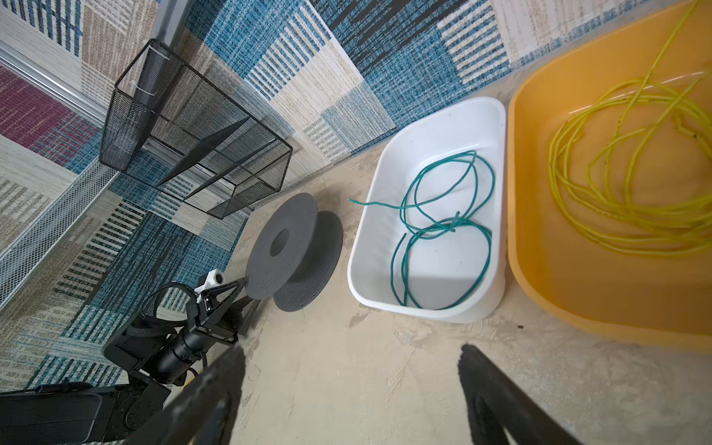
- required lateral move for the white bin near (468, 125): Right
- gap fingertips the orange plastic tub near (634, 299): 22 centimeters
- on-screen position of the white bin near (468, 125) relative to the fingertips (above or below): Above
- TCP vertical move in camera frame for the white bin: Up
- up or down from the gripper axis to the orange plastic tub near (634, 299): Down
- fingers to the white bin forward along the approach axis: 28 centimeters
